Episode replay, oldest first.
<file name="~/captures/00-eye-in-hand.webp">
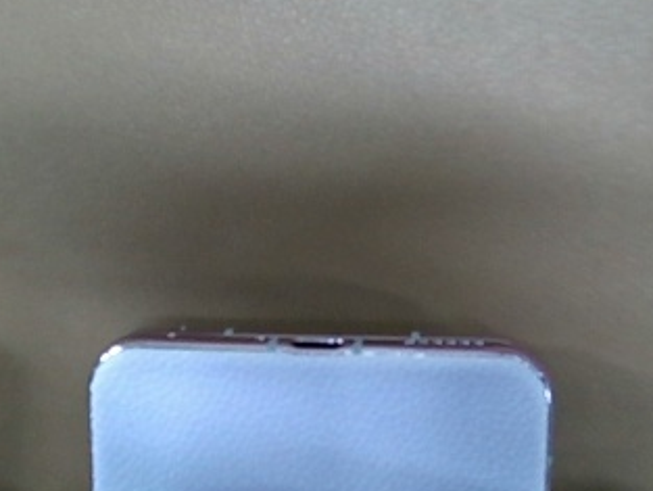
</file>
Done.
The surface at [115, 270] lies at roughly 0.156 m from the camera.
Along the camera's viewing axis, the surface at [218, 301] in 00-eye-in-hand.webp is 0.156 m out.
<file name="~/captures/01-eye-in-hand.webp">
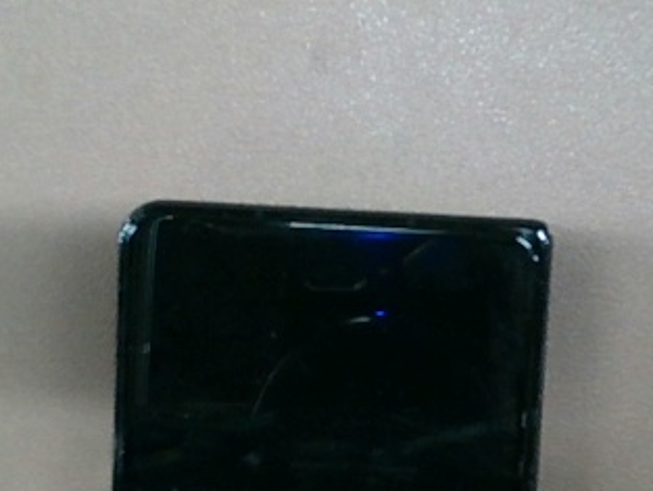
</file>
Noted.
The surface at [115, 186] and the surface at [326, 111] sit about 0.039 m from each other.
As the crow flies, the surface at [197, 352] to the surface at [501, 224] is 0.052 m.
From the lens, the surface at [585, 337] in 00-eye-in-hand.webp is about 0.149 m away.
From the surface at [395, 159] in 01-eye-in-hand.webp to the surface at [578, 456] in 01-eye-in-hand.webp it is 0.061 m.
